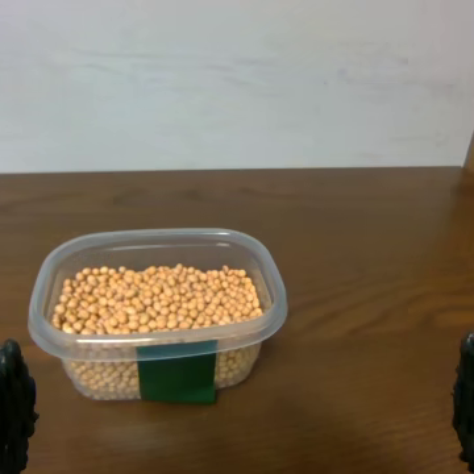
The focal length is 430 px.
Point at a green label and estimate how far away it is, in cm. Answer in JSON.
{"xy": [177, 377], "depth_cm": 25.9}
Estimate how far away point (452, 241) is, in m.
0.480
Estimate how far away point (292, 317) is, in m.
0.358
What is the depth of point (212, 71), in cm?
55.2
